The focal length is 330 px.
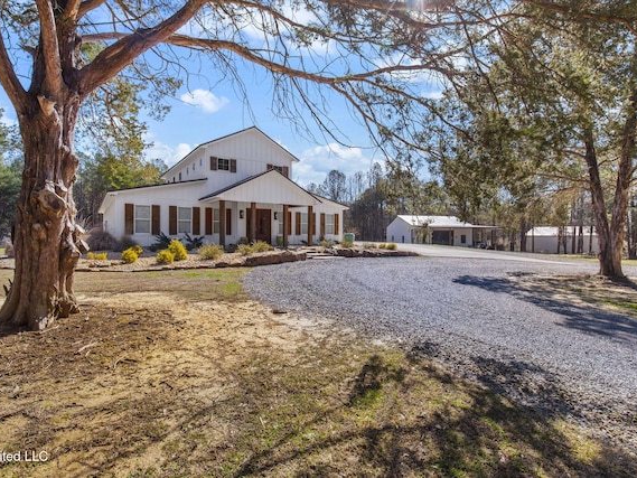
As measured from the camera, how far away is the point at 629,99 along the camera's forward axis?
7.81m

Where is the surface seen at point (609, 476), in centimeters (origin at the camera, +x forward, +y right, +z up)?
(191, 162, -133)

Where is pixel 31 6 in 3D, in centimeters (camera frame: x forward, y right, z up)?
(472, -418, 339)

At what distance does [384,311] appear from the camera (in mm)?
5629

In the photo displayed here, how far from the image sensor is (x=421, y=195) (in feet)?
18.6

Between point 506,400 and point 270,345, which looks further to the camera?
point 270,345

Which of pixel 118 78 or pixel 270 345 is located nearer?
pixel 270 345

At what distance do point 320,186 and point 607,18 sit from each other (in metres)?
52.3

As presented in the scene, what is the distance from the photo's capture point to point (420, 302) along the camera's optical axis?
6498 mm

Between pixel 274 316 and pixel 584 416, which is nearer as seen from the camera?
pixel 584 416

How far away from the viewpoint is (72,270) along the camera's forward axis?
4140 millimetres

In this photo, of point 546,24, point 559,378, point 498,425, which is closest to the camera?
point 498,425

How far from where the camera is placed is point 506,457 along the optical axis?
6.65 feet

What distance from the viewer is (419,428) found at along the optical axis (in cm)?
228

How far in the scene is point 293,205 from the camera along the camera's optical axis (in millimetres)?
19307

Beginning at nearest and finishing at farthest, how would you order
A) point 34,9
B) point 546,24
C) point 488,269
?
1. point 546,24
2. point 34,9
3. point 488,269

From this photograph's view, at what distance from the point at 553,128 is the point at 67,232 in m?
5.97

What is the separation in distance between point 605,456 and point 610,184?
1376 cm

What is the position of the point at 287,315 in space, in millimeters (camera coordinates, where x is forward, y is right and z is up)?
(5150, -493, -1182)

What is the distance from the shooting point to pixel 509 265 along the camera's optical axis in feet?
48.6

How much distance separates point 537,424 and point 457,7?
4.20 metres

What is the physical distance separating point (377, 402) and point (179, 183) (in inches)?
677

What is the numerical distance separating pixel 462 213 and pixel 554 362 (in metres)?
2.37
